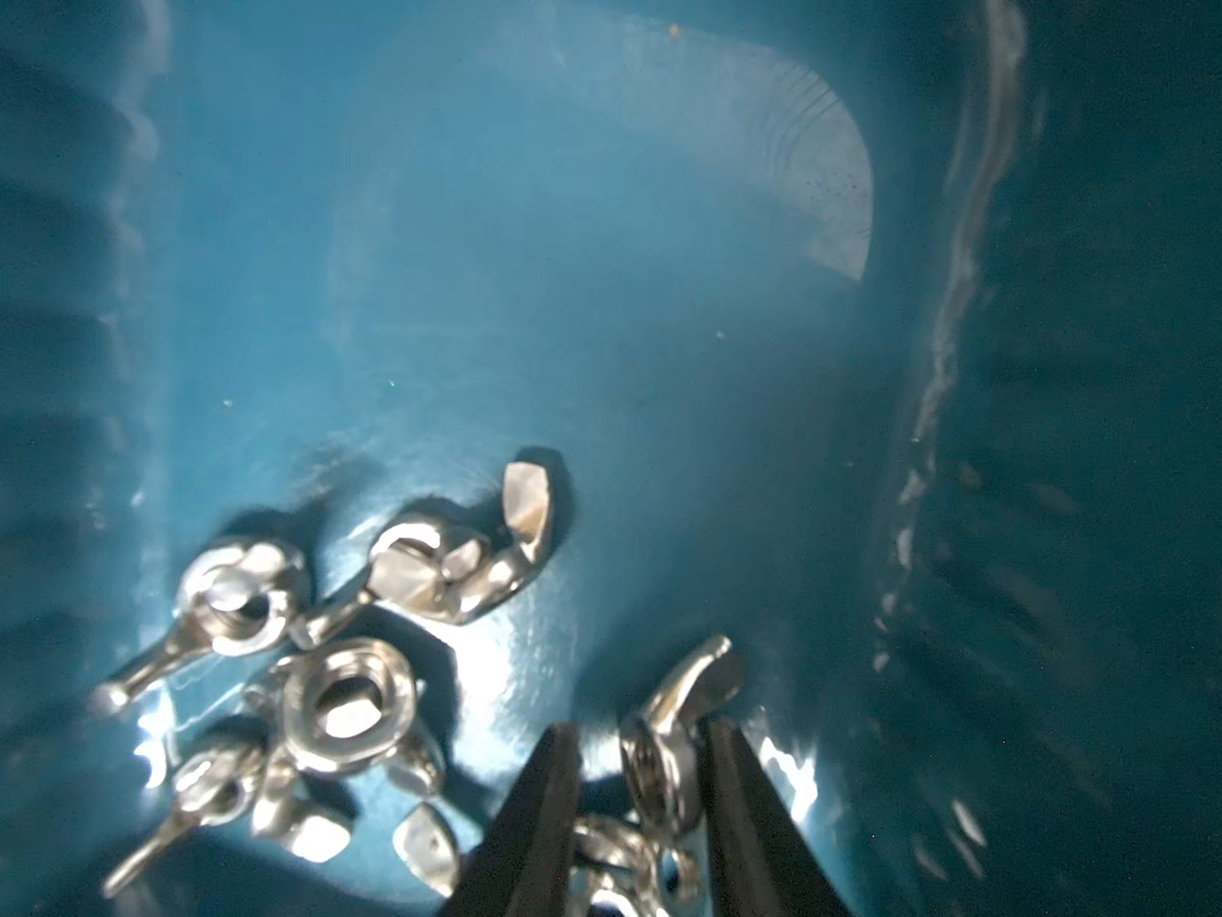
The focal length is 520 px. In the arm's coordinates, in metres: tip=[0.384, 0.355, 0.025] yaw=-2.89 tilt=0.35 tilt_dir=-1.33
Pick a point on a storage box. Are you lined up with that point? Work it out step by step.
Storage box: pixel (548, 277)
Spot straight below the gripper: (643, 753)
Gap right in the image ≈ -0.017 m
Gap up in the image ≈ 0.080 m
Image right, in the arm's axes = (cos(yaw), sin(yaw)) = (cos(-2.89), sin(-2.89)) = (-0.969, -0.249)
Image up, in the arm's axes = (-sin(yaw), cos(yaw)) = (0.249, -0.969)
Move = gap right · image right + gap up · image up = -0.017 · (-0.969, -0.249) + 0.080 · (0.249, -0.969) = (0.036, -0.073) m
New position = tip + move = (0.384, 0.355) + (0.036, -0.073) = (0.420, 0.282) m
Distance to move = √(0.036² + (-0.073)²) = 0.081 m
Lined up (within 0.02 m)? 0.081 ≥ 0.02, so no
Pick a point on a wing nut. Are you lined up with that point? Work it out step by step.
Wing nut: pixel (668, 755)
Spot straight below the gripper: (643, 753)
Gap right in the image ≈ 0.004 m
Gap up in the image ≈ 0.004 m
Image right, in the arm's axes = (cos(yaw), sin(yaw)) = (cos(-2.89), sin(-2.89)) = (-0.969, -0.249)
Image up, in the arm's axes = (-sin(yaw), cos(yaw)) = (0.249, -0.969)
Move = gap right · image right + gap up · image up = 0.004 · (-0.969, -0.249) + 0.004 · (0.249, -0.969) = (-0.003, -0.005) m
New position = tip + move = (0.384, 0.355) + (-0.003, -0.005) = (0.381, 0.350) m
Distance to move = √((-0.003)² + (-0.005)²) = 0.006 m
Lined up (within 0.02 m)? 0.006 < 0.02, so yes
